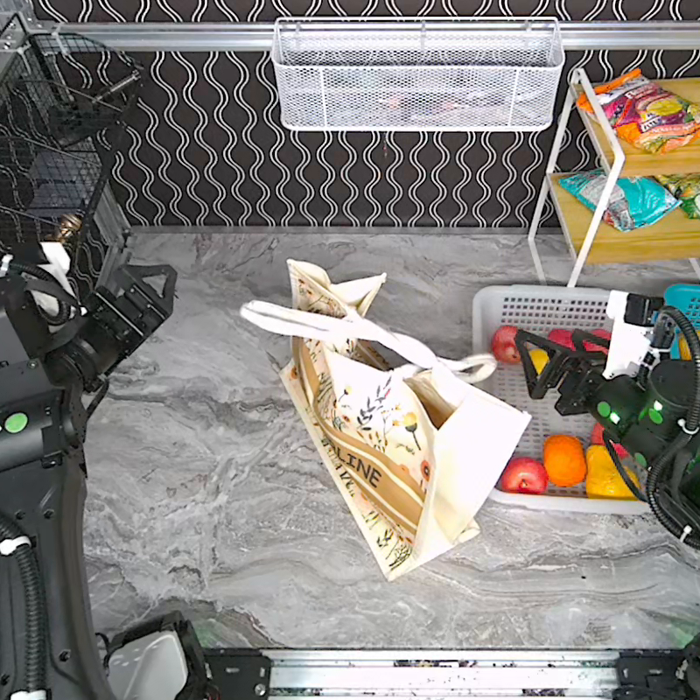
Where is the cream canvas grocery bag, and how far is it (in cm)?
(411, 464), 74.6 cm
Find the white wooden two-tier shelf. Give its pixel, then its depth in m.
(639, 189), 1.017 m
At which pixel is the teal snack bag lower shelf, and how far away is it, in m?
(631, 203), 1.018 m
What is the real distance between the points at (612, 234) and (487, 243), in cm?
26.8
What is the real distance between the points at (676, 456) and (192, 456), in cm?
66.5
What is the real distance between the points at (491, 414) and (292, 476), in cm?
34.5
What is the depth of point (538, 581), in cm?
84.2
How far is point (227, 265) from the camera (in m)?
1.174
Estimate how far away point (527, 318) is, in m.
1.038
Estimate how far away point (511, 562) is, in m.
0.857
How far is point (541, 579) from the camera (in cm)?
84.1
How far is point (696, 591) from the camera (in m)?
0.835
